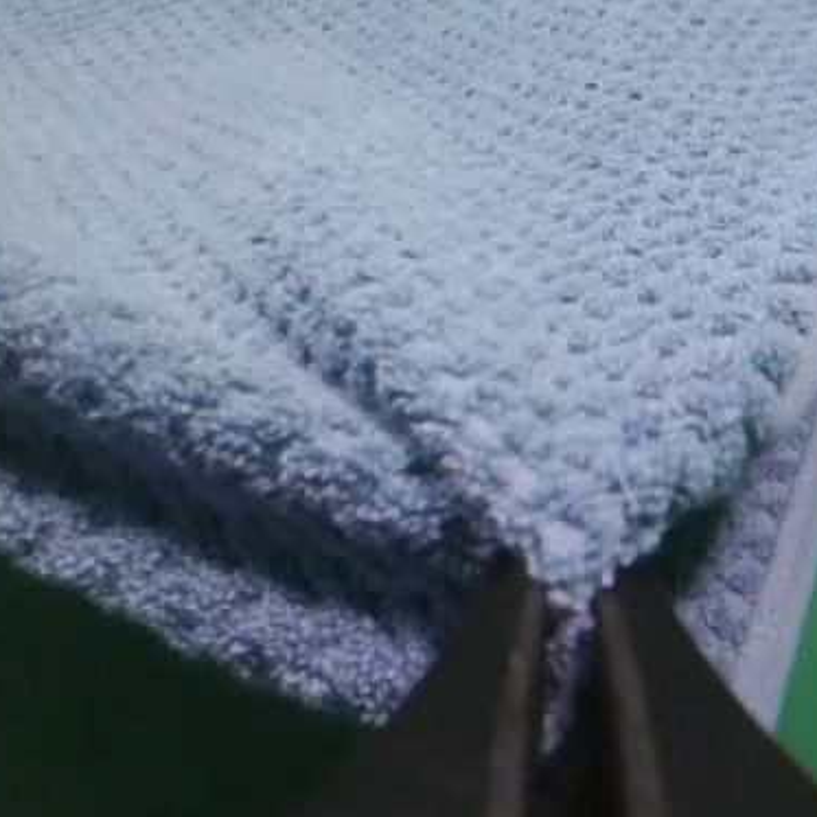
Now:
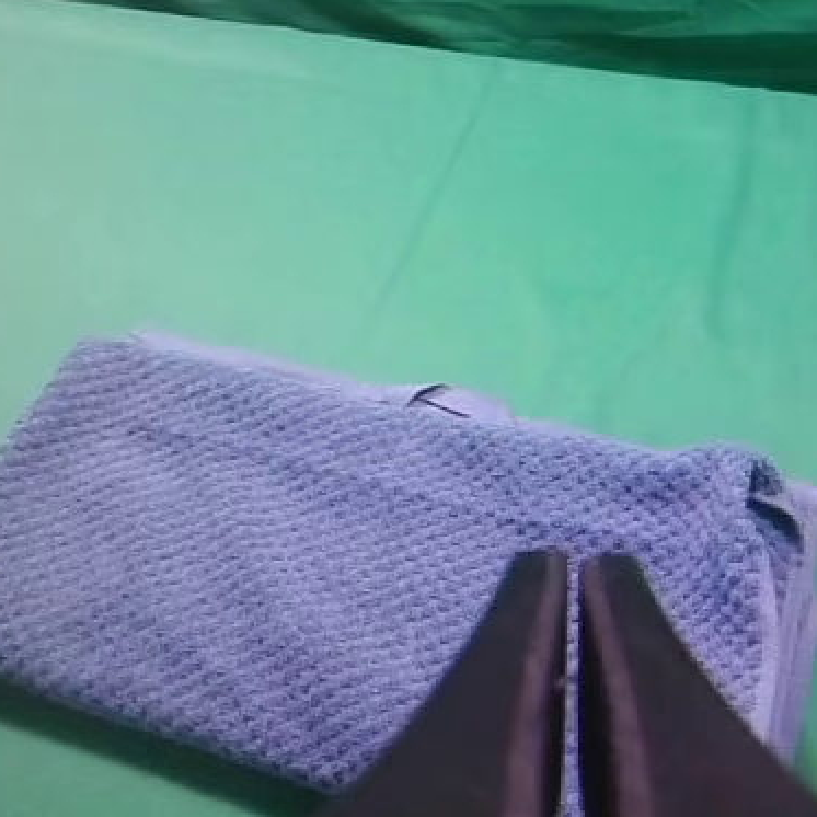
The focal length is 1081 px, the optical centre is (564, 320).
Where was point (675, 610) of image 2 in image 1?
[718, 156]
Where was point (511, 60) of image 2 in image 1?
out of view
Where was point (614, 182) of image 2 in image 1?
out of view
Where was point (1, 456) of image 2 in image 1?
out of view
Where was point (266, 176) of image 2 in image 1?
out of view
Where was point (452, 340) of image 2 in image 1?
out of view
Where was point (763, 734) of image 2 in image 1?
out of view
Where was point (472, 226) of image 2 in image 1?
out of view
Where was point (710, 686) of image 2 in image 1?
on the gripper
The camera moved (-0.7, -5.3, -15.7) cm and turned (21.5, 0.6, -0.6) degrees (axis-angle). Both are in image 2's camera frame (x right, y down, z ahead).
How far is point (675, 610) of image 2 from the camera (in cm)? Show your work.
In image 1: (718, 156)
Lens distortion: small
With the camera's turn undone = (718, 156) rotated by (-21.5, -0.6, 0.6) degrees = (708, 569)
Shift in y = 569 - 610 = -41 px
Pixels from centre = 569 - 320 = 249 px
Depth = (focal length * move down - pixels from centre * move ahead) / shift = (1081 * (-5.3) - 249 * (-15.7)) / (-41) = (-5729.3 - (-3909.3)) / (-41) = -1820 / (-41) = 44.4 cm
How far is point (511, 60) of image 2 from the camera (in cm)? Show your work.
In image 1: out of view, so can't triangulate
Depth by eye: about 73.9 cm
